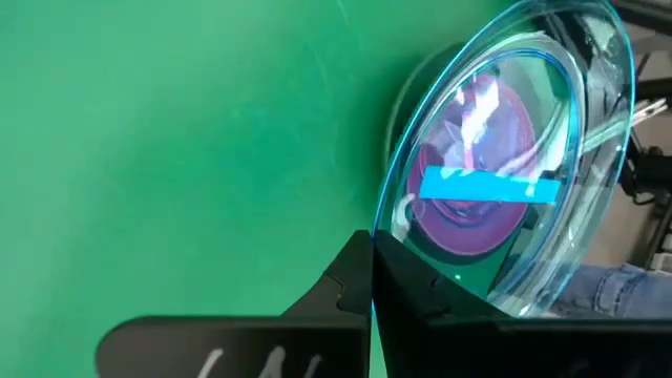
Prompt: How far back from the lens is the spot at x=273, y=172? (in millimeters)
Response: ~302mm

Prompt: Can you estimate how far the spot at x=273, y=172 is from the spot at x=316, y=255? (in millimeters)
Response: ~94mm

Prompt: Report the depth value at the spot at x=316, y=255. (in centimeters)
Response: ~33.6cm

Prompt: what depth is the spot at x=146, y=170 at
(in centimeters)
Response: ~25.2cm

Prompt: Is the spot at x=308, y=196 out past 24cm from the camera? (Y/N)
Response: Y

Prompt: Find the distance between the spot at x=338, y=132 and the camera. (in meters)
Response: ~0.328m

